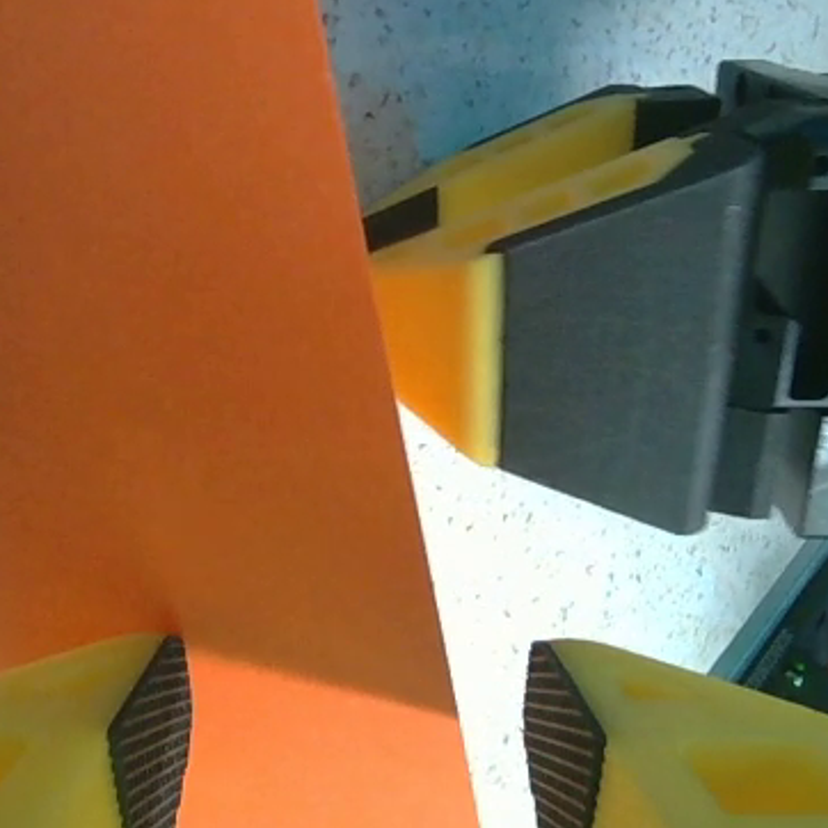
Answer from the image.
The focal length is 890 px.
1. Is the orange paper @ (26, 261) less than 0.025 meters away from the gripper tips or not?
No.
